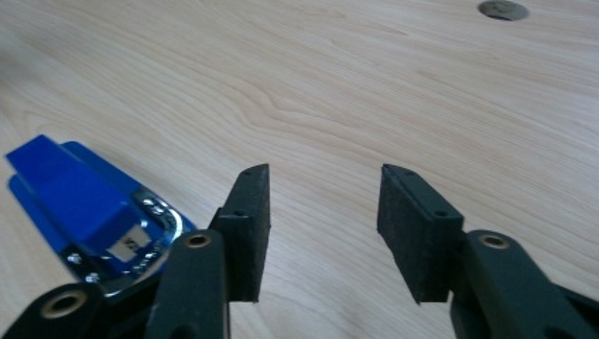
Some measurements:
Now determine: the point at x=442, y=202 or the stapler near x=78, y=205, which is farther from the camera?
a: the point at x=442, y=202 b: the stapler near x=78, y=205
b
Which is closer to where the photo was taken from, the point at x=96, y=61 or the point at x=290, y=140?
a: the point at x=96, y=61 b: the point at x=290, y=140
b
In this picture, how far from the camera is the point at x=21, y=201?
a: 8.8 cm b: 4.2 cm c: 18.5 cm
c
